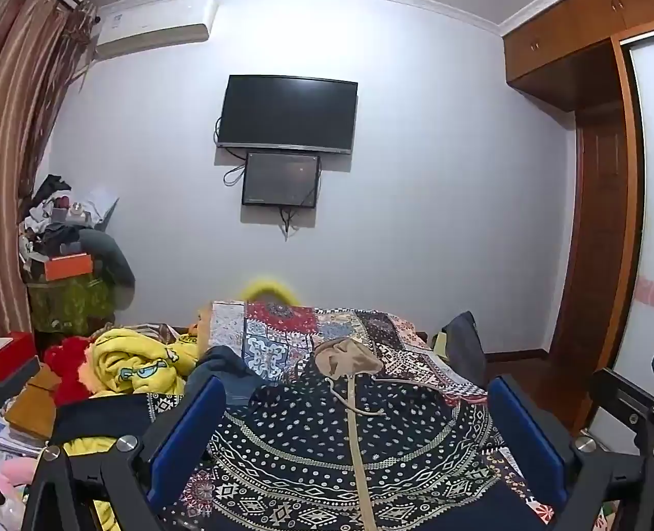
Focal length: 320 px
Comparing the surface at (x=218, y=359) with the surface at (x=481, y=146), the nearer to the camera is the surface at (x=218, y=359).
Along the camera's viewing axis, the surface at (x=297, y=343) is 0.91 m out.
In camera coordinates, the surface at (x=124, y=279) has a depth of 1.57 m.
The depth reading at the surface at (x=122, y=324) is 1.66 m.
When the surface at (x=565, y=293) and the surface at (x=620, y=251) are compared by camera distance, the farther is the surface at (x=565, y=293).
